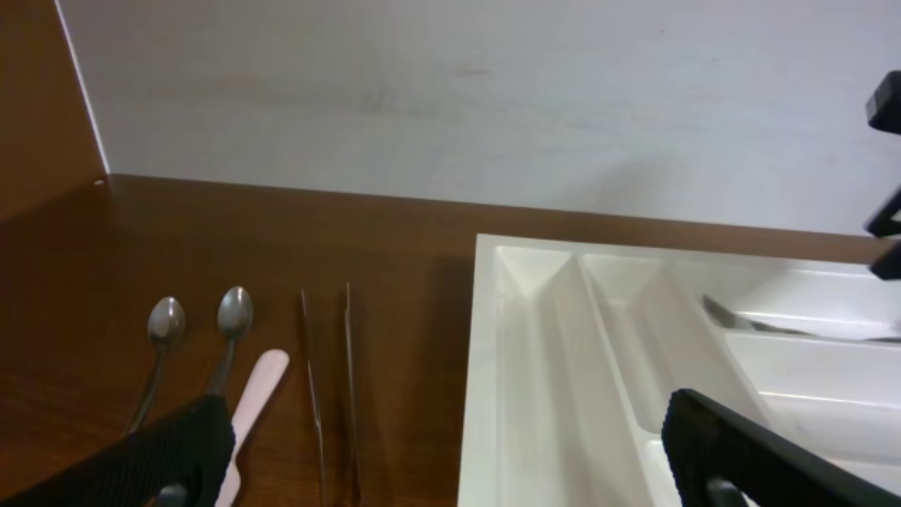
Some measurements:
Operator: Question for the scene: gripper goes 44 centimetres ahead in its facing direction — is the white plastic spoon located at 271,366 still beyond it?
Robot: no
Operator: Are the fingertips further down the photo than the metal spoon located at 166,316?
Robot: yes
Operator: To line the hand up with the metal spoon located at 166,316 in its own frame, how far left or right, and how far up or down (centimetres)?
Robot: 22.8 centimetres to the left / 13.1 centimetres down
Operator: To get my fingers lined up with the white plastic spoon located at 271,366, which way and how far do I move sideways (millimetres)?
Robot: 133 millimetres to the left
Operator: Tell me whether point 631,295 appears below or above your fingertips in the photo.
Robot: above
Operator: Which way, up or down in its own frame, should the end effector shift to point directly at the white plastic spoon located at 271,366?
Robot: down
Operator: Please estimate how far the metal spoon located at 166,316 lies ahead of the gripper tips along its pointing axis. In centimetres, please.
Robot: roughly 23.2 centimetres
